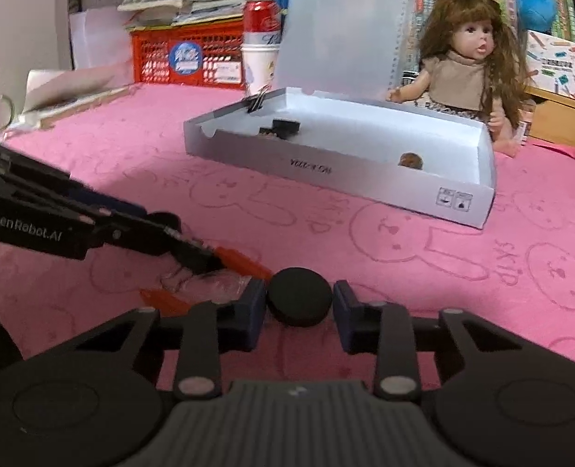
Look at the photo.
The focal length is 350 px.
How far off is the spot at pixel column 55, row 107 from whoever took this picture? 53.0 centimeters, roughly.
how far apart the spot at pixel column 55, row 154 and the spot at pixel column 421, row 211 approx 42.3 centimeters
Estimate the real-world distance between the spot at pixel column 55, row 107 and the spot at pixel column 210, row 196. It's about 51.0 centimeters.
Quick one: depth of the spot at pixel column 560, row 113? 40.4 centimeters or so.
Depth to the spot at pixel column 75, row 298, please. The depth is 17.6 centimeters.
How far off is the spot at pixel column 421, row 211 from whoever took this picture? It's 25.6 centimeters away.
From where this photo was taken, how far away is the spot at pixel column 42, row 323? Depth: 15.7 centimeters.
